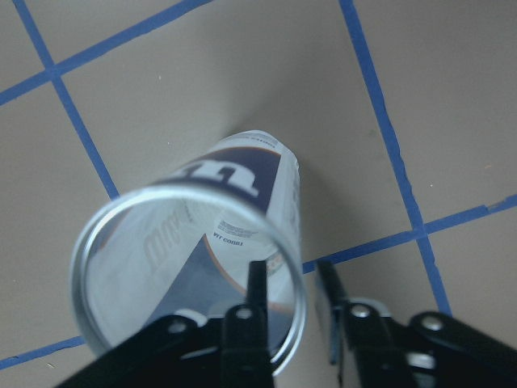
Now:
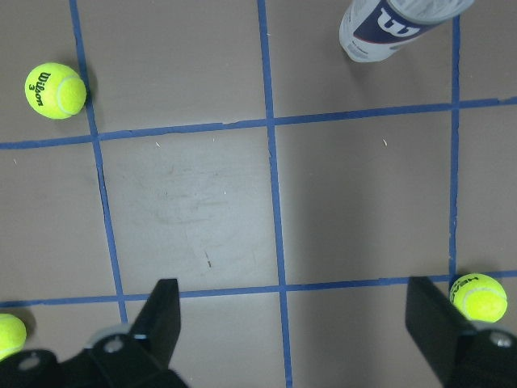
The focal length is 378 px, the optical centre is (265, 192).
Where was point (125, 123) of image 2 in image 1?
[6, 350]
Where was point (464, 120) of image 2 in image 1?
[441, 248]
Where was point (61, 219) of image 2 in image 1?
out of view
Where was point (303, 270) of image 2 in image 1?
out of view
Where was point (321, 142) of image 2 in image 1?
hidden
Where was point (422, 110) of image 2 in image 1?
[372, 249]
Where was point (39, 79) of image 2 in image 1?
out of view
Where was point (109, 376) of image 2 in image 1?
on the gripper
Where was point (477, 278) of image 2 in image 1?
out of view
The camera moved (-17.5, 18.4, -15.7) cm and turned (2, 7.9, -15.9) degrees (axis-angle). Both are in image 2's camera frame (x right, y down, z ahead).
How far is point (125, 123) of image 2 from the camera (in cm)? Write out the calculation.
Same point in image 1: (6, 350)
Lens distortion: small
With the camera's turn undone = (6, 350) rotated by (-2, -7.9, 15.9) degrees = (-125, 290)
Shift in x = -125 - 125 = -250 px
Pixels from centre = -125 - 265 = -390 px
Depth = (focal length × move right - pixels from centre × move ahead) / shift = (378 × (-17.5) - (-390) × (-15.7)) / (-250) = (-6615 - 6123) / (-250) = -12738 / (-250) = 51.0 cm
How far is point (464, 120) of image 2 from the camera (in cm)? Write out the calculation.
Same point in image 1: (441, 248)
Lens distortion: small
With the camera's turn undone = (441, 248) rotated by (-2, -7.9, 15.9) degrees = (360, 296)
Shift in y = 296 - 120 = 176 px
Pixels from centre = 296 - 192 = 104 px
Depth = (focal length × move down - pixels from centre × move ahead) / shift = (378 × 18.4 - 104 × (-15.7)) / 176 = (6955.2 - (-1632.8)) / 176 = 8588 / 176 = 48.8 cm
